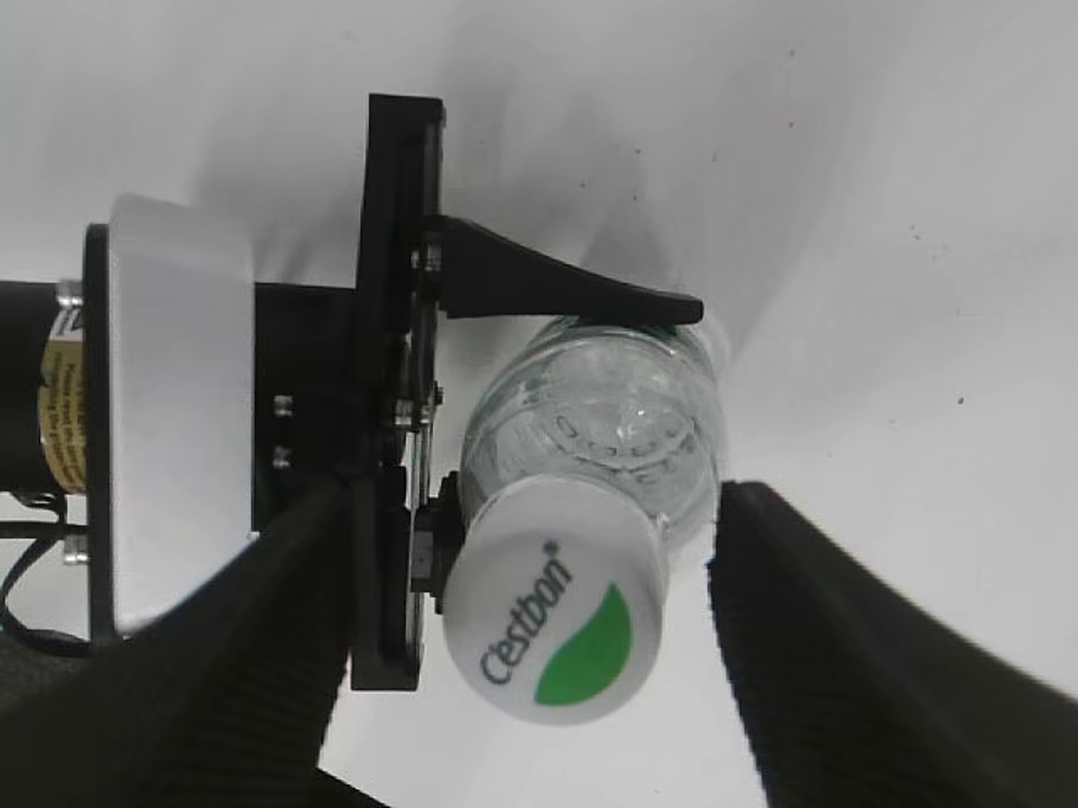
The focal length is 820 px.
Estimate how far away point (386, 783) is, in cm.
33.5
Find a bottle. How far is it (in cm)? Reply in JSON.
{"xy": [593, 458], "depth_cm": 16.2}
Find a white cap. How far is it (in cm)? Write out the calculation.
Pixel: (556, 590)
Opposite edges: (541, 722), (567, 476)
Apparent span = √((567 − 541)² + (722 − 476)²) = 247 px
True span ≈ 3.5 cm
Depth = focal length × true span / apparent span = 820 × 3.5 / 247 = 11.6 cm
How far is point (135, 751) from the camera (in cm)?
6.2
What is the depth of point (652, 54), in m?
0.265
